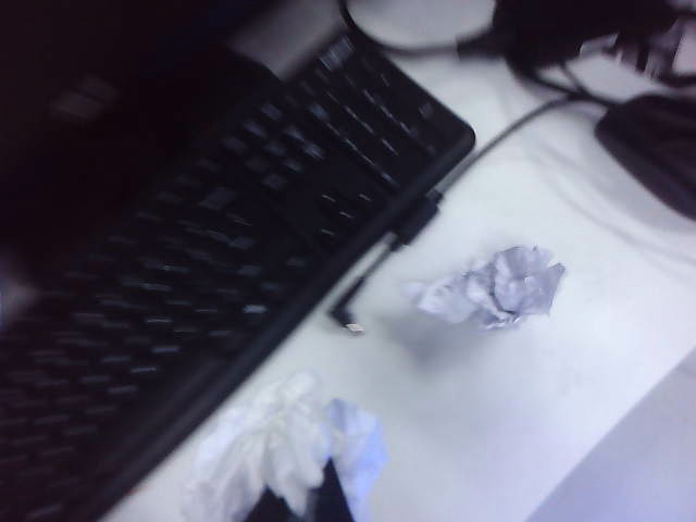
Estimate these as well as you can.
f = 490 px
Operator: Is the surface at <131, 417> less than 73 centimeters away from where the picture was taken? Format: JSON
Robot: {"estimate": true}
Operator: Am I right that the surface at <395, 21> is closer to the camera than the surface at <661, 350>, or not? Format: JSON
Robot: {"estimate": false}
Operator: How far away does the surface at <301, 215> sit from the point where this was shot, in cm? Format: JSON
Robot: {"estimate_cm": 33.9}
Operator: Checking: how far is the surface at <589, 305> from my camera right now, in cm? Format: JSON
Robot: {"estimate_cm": 31.7}
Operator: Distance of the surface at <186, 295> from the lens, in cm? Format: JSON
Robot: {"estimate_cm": 32.9}
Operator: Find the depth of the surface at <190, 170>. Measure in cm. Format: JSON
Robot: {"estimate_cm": 35.3}
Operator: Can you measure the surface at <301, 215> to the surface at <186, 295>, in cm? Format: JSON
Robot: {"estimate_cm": 9.3}
